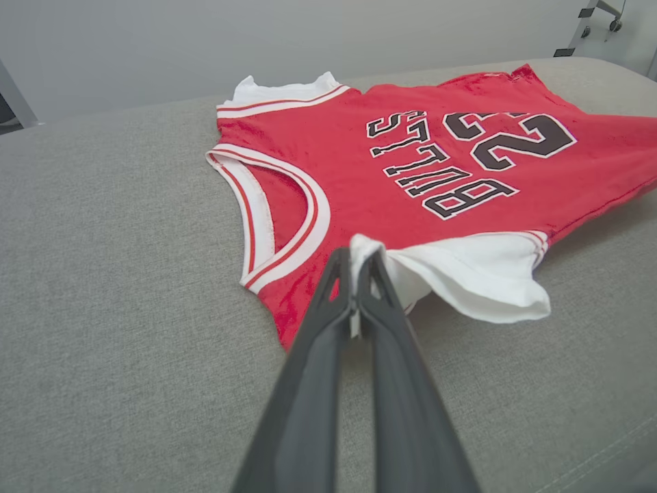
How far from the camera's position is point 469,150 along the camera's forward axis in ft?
0.979

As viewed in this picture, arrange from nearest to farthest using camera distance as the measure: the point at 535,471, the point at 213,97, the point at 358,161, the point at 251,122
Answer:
the point at 535,471 < the point at 358,161 < the point at 251,122 < the point at 213,97

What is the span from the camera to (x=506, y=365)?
0.698ft

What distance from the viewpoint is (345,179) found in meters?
0.294

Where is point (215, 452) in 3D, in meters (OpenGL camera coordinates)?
(-0.061, -0.111, -0.182)

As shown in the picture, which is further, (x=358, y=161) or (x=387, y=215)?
(x=358, y=161)

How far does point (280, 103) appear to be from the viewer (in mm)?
374

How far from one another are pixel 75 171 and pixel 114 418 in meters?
0.241

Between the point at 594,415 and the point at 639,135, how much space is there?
235mm

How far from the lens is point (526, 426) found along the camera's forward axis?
0.641 ft

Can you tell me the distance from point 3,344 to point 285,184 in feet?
0.725

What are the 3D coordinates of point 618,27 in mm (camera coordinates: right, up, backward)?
(1931, 1463, -2004)

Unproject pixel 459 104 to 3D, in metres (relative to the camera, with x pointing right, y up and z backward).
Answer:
(0.151, 0.164, -0.371)

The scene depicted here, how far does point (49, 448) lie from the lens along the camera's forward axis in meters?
0.178

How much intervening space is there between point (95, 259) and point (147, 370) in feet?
0.332

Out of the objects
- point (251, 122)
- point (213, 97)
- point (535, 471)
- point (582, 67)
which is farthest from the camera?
point (582, 67)

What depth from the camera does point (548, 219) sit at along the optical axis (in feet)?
0.796

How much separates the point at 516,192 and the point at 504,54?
2.303 feet

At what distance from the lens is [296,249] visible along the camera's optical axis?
0.803 feet

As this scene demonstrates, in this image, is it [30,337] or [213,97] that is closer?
[30,337]

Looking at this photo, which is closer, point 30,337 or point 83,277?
point 30,337

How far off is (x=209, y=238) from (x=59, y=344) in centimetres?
11.3

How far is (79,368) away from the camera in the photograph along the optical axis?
0.203 meters
